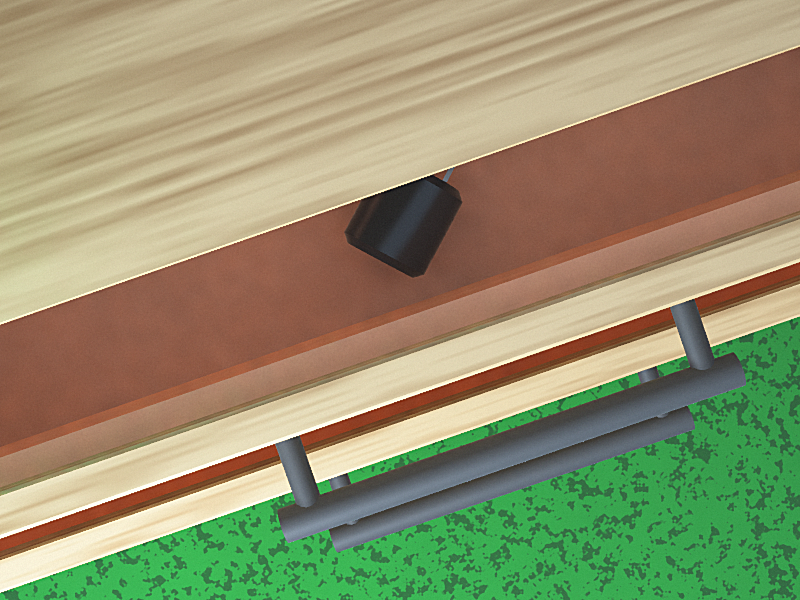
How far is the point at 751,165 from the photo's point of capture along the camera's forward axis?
45.3 centimetres

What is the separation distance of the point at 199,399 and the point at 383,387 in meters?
0.056

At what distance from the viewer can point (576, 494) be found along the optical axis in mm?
693

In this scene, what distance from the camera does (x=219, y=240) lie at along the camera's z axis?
1.130 feet

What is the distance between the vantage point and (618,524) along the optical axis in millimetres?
694

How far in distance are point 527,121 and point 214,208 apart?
85 mm

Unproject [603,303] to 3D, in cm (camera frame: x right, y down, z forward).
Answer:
(5.5, 0.1, 35.6)

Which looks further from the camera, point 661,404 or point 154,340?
point 154,340

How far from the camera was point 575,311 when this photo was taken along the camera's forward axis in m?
0.356

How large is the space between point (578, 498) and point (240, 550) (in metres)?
0.180

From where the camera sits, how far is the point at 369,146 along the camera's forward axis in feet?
1.128

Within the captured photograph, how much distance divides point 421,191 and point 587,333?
8.8cm

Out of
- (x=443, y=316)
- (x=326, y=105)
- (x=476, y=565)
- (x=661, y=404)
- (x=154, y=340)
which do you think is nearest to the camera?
(x=326, y=105)

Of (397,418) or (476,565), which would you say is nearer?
(397,418)

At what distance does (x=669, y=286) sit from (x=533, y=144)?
0.112m

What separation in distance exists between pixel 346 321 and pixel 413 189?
0.060m

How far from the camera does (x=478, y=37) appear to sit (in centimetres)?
34.3

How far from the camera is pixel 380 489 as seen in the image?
402 mm

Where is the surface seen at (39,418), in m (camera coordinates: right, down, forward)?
(-0.124, 0.041, 0.455)

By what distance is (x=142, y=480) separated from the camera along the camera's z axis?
0.357m

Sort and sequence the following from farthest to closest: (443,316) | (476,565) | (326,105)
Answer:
(476,565), (443,316), (326,105)

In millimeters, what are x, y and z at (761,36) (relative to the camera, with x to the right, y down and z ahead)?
(94, -68, 343)
